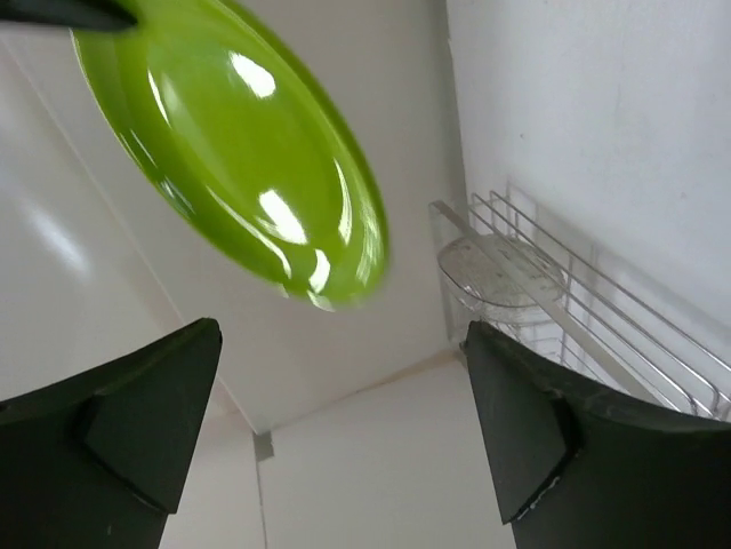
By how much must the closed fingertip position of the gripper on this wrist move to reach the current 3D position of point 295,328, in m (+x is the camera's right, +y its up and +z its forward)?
(-0.109, -0.075, 0.685)

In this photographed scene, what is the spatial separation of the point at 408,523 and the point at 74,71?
80.5cm

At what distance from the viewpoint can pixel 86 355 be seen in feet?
2.404

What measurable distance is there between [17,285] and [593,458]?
0.775 meters

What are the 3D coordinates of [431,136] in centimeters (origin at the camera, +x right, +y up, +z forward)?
(11.9, 22.7, 71.5)

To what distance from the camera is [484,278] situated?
1.657 ft

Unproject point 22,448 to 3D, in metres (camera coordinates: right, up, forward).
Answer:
(-0.048, -0.024, 0.064)

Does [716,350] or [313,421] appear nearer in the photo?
[716,350]

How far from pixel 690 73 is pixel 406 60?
404 millimetres

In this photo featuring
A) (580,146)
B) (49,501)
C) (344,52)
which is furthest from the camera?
(344,52)

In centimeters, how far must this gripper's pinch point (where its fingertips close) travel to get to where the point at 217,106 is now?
10.6

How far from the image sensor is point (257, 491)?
0.841 m

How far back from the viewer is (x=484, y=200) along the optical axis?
682mm

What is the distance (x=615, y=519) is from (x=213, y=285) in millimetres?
724

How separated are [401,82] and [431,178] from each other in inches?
6.57

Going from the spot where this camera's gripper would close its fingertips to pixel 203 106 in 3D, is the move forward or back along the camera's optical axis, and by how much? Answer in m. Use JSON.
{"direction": "forward", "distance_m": 0.036}

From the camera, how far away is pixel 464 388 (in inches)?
36.41

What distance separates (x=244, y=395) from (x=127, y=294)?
31.0cm

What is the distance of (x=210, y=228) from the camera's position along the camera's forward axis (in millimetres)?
234

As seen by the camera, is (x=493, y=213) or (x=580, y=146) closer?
(x=580, y=146)

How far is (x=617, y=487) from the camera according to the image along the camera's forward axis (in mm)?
61

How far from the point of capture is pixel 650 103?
1.154 ft

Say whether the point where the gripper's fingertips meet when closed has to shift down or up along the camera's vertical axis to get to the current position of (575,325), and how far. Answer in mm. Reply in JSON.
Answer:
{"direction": "down", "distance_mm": 24}

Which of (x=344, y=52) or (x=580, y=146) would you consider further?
(x=344, y=52)

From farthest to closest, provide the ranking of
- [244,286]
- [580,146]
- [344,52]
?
1. [244,286]
2. [344,52]
3. [580,146]

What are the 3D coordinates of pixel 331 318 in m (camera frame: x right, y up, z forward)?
(-0.047, -0.074, 0.849)

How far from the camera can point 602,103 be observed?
400 millimetres
